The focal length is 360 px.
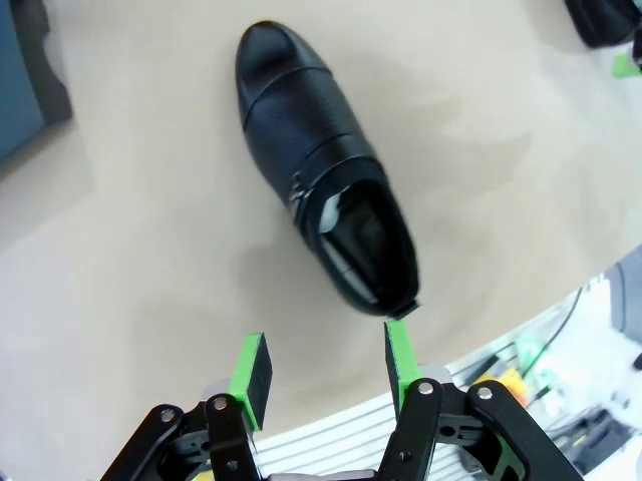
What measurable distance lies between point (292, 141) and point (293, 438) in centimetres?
47.5

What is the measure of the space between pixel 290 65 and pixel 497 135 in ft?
0.742

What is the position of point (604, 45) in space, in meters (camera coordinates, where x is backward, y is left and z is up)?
(-0.309, -0.362, 0.256)

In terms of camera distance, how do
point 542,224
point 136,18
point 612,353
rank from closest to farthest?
point 136,18, point 542,224, point 612,353

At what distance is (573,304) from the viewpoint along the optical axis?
0.532 meters

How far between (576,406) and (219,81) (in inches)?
29.30

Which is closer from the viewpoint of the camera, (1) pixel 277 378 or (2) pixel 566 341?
(1) pixel 277 378

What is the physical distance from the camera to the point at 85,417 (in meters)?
0.344

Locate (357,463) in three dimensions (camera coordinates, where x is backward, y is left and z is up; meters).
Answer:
(-0.557, -0.063, -0.381)

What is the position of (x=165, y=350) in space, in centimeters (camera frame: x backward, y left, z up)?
(-34.2, 16.1, -10.8)

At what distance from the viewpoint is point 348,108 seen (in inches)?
10.84

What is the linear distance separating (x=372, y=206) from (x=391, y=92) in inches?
5.65

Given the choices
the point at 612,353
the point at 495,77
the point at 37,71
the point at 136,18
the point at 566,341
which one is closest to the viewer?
the point at 37,71

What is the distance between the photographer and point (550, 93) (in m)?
0.344

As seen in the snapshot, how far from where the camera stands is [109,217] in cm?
31.3

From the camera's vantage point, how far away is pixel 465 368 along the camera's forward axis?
0.549 meters

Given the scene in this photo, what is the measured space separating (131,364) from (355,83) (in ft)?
1.202

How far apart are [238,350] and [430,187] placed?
0.252 metres

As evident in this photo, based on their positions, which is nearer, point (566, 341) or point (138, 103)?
point (138, 103)

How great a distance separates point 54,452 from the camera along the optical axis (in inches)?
13.66

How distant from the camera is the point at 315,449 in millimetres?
541

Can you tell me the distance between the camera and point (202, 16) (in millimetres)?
290

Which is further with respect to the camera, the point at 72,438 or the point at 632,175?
the point at 632,175
